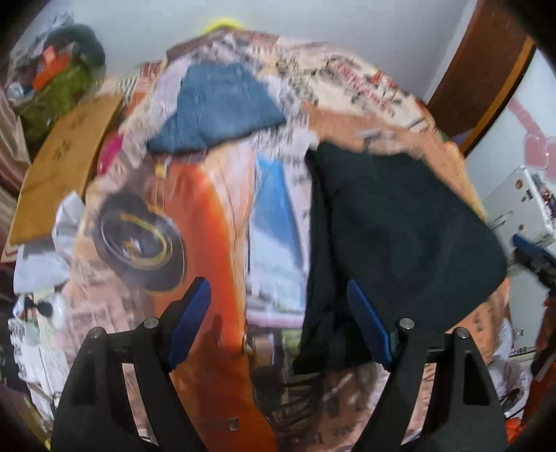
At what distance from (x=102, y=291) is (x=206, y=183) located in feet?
0.681

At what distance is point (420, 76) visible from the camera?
4.729ft

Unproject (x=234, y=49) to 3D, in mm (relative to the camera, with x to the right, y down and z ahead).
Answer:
(-137, -532, 476)

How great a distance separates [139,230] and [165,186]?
81 mm

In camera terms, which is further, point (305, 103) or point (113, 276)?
point (305, 103)

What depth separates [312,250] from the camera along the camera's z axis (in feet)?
0.619

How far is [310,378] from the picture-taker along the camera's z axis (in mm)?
126

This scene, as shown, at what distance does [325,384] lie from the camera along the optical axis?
120 millimetres

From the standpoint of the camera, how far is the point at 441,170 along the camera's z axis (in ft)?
1.265

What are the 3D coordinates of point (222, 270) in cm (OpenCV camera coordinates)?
(-5.8, 4.7, 21.0)

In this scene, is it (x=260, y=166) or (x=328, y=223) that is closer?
(x=328, y=223)

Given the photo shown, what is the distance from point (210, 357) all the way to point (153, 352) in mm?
118

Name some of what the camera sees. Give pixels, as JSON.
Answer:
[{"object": "black pants", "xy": [400, 226]}, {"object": "white appliance", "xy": [521, 202]}]

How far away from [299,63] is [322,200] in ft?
1.811

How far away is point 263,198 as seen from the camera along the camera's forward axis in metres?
0.239

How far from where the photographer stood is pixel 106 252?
198mm

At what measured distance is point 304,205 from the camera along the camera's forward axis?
0.226m

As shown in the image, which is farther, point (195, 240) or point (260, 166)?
point (260, 166)
